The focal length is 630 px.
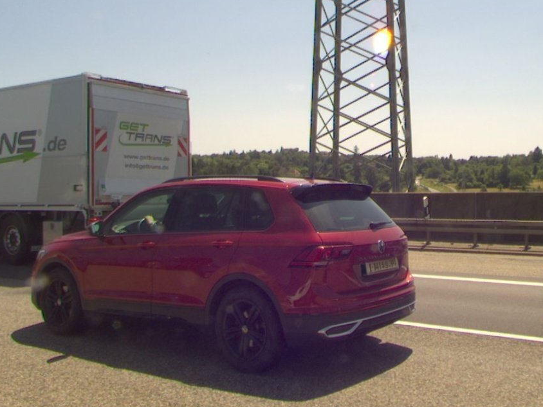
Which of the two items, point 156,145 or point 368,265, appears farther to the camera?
point 156,145

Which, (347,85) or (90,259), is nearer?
(90,259)

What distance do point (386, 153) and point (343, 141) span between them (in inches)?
144

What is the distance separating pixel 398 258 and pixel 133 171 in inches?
338

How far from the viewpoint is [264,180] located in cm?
575

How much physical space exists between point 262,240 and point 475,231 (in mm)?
11270

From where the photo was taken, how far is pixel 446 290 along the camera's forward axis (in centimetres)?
954

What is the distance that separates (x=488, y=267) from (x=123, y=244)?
8434 mm

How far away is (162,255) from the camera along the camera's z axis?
6051 millimetres

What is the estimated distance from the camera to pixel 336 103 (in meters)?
50.7

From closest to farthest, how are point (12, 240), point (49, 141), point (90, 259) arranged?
point (90, 259)
point (49, 141)
point (12, 240)

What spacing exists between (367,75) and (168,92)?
31.8 m

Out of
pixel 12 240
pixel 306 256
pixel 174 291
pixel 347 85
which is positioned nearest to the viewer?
pixel 306 256

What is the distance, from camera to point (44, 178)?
1329 centimetres

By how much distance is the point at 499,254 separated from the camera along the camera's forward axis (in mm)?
14402

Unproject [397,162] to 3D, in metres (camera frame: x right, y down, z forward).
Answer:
(8.85, -2.70, 43.22)

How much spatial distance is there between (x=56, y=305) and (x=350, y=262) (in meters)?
3.55

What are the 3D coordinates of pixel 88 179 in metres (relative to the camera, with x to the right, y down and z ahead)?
(-3.34, -0.44, 12.29)

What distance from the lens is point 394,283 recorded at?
5.65 meters

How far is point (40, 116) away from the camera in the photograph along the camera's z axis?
1339 centimetres

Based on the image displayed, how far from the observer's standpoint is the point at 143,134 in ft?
44.0

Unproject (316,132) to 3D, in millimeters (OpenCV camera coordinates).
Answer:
(3309, -4893, 45483)

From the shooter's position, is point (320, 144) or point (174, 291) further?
point (320, 144)
